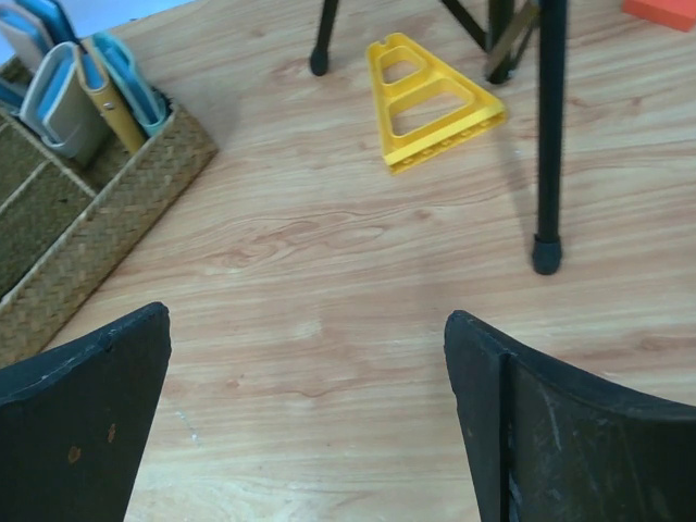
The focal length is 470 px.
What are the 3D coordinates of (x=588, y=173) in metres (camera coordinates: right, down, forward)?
(0.165, -0.060, 0.328)

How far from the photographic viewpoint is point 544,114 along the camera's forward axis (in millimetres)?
235

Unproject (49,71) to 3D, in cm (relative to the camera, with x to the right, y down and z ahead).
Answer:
(-24.7, -15.7, 36.9)

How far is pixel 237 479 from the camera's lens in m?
0.300

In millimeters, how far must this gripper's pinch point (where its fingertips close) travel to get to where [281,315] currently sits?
195

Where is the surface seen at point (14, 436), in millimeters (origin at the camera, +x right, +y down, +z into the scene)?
(-54, 29, 73)

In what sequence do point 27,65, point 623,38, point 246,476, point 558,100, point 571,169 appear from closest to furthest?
1. point 558,100
2. point 246,476
3. point 571,169
4. point 623,38
5. point 27,65

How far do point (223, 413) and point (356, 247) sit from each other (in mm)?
151

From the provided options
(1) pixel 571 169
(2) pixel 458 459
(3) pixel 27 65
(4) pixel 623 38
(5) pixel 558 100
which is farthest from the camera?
(3) pixel 27 65

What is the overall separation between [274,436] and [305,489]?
1.51 inches

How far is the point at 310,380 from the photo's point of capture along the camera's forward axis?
0.315 metres

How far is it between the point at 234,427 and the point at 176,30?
436 mm

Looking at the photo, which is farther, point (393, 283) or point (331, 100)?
point (331, 100)

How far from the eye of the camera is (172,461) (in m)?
0.315

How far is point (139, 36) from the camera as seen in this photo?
0.525m

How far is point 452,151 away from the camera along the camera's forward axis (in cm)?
36.0

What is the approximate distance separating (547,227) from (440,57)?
0.654ft

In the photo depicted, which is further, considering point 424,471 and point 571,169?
point 571,169

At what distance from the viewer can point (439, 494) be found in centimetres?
27.0

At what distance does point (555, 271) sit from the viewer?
30.0 centimetres

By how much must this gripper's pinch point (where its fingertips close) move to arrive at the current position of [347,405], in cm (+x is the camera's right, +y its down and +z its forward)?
(1.3, 7.6, 15.4)

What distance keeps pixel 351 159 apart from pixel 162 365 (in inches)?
10.77

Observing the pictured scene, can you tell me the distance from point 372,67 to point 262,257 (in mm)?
186

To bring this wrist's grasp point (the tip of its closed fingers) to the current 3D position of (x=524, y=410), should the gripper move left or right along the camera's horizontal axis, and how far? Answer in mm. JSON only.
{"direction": "right", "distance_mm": 47}

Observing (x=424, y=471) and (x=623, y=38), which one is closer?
(x=424, y=471)

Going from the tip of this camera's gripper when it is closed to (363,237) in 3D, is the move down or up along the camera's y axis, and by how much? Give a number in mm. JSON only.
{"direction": "up", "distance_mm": 35}

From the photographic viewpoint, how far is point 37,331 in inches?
14.25
